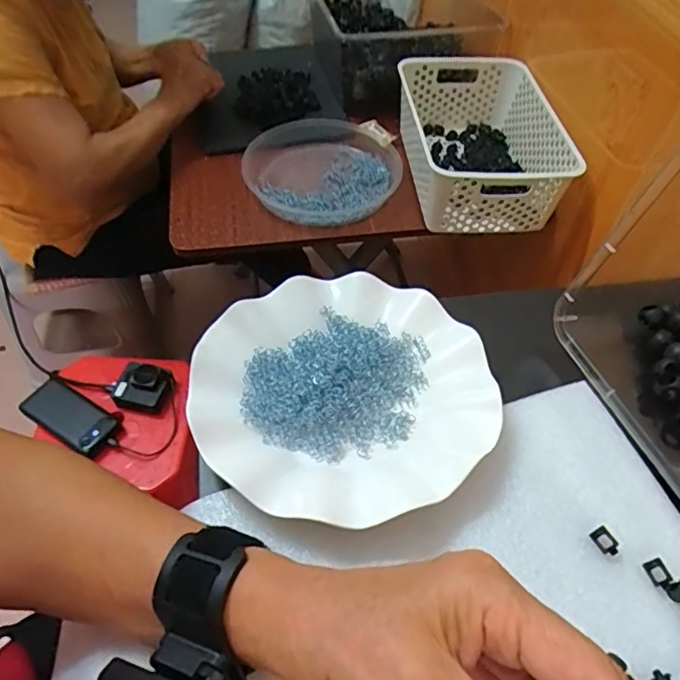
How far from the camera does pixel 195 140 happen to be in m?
0.85

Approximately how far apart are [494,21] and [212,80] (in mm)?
466

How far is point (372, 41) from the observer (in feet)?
3.00

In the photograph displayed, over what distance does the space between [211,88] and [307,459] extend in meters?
0.75

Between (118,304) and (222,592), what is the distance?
0.97 m

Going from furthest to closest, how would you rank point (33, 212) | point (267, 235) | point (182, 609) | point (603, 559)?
1. point (33, 212)
2. point (267, 235)
3. point (603, 559)
4. point (182, 609)

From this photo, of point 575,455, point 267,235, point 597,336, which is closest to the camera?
point 575,455

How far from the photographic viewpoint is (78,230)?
2.940 feet

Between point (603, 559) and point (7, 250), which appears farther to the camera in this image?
point (7, 250)

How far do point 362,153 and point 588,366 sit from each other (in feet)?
2.02

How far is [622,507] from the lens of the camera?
0.31m

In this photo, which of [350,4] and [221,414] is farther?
[350,4]

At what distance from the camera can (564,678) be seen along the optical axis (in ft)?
0.55

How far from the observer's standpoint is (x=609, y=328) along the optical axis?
384mm

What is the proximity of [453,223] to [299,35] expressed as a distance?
1108 millimetres

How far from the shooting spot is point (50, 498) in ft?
0.90

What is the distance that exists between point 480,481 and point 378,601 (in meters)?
0.13

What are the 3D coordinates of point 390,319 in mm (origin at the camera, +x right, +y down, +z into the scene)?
(36, -15, 381)

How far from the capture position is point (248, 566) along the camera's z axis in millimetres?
223

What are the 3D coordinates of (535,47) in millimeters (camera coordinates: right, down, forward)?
(317, -474, 876)

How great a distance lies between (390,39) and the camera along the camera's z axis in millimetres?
942

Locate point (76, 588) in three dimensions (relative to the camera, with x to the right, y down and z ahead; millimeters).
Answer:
(-123, 116, 253)

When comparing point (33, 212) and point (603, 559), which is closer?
point (603, 559)
